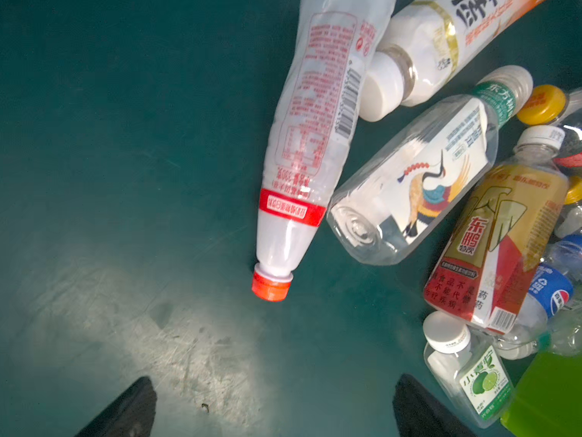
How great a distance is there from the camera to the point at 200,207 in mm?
190

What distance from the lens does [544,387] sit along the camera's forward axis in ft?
1.216

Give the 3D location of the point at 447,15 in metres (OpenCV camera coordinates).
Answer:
(0.100, -0.123, 0.179)

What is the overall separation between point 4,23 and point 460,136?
0.283 m

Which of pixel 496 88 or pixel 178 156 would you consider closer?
pixel 178 156

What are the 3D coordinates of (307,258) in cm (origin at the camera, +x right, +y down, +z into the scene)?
(1.4, 3.4, 23.3)

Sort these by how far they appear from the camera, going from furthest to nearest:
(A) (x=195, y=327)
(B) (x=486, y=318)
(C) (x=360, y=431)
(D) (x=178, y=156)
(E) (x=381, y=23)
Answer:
(C) (x=360, y=431), (B) (x=486, y=318), (A) (x=195, y=327), (D) (x=178, y=156), (E) (x=381, y=23)

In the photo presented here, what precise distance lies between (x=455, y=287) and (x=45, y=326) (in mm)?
332

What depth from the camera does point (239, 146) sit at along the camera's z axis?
0.194m

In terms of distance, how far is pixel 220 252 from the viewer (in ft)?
0.662

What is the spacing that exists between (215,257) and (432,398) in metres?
0.162

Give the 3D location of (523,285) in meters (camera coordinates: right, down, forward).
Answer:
(0.201, 0.054, 0.234)

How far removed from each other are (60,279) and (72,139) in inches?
3.48

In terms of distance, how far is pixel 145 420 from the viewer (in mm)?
79

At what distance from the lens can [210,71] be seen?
17.8 centimetres

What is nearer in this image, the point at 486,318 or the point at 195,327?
the point at 195,327

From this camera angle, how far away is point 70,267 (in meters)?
0.165

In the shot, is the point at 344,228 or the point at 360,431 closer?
the point at 344,228

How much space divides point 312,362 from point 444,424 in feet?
0.680

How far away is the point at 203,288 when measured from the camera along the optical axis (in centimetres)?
20.2

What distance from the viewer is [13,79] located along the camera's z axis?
140mm

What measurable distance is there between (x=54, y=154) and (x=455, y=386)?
1.300 ft

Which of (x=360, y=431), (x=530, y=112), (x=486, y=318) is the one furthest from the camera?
(x=360, y=431)
